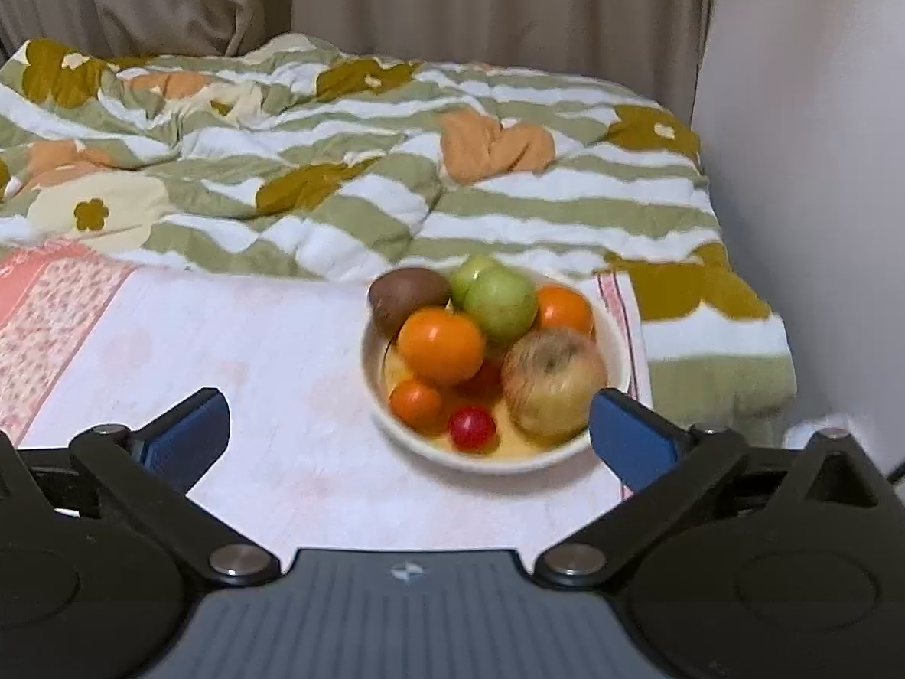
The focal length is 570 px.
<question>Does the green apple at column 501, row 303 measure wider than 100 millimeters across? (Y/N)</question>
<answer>N</answer>
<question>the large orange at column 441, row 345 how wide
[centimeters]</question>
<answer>About 5.9 centimeters across.</answer>
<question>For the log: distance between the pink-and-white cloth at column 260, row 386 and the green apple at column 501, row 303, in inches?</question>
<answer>approx 7.5 inches</answer>
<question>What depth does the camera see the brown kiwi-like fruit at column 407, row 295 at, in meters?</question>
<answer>About 0.407 meters from the camera.</answer>
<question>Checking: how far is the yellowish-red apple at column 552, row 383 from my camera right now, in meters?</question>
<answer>I'd say 0.343 meters.</answer>
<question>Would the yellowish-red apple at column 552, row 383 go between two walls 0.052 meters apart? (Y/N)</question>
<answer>N</answer>
